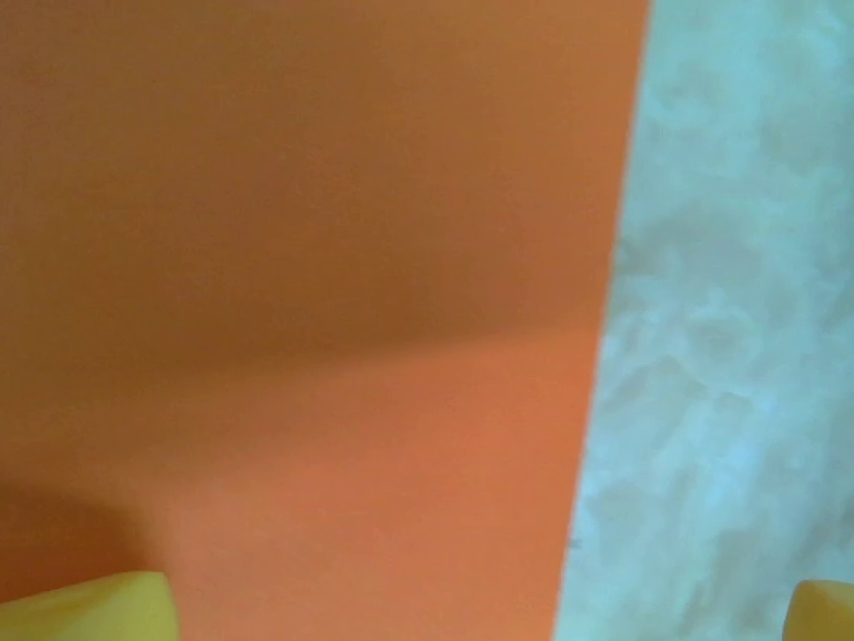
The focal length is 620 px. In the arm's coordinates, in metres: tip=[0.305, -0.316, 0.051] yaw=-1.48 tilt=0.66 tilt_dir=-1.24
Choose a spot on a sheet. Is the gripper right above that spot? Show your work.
Sheet: pixel (298, 314)
Where the gripper would land: (374, 513)
Error right in the picture ≈ -0.011 m
Error up in the picture ≈ 0.040 m
Picture right, in the arm's axes = (cos(yaw), sin(yaw)) = (cos(-1.48), sin(-1.48)) = (0.091, -0.996)
Picture up, in the arm's axes = (-sin(yaw), cos(yaw)) = (0.996, 0.091)
Move = error right × picture right + error up × picture up = -0.011 × (0.091, -0.996) + 0.040 × (0.996, 0.091) = (0.039, 0.015) m
Target = tip + move = (0.305, -0.316) + (0.039, 0.015) = (0.344, -0.301) m
Distance to move = √(0.039² + 0.015²) = 0.042 m
Lined up (within 0.02 m)? 0.042 ≥ 0.02, so no
